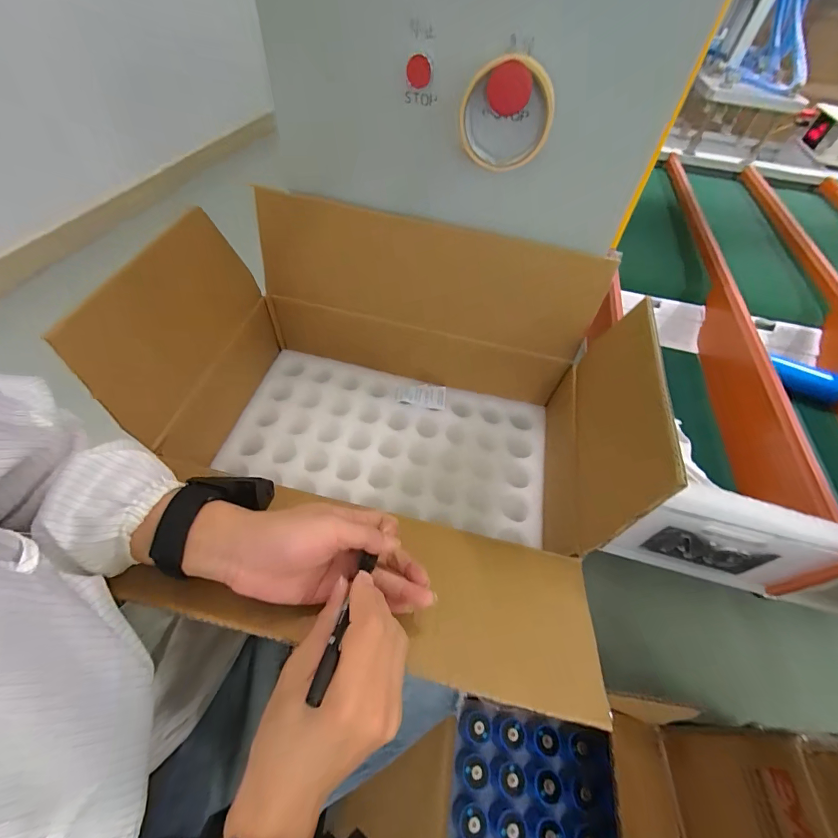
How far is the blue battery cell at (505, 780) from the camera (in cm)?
54.0
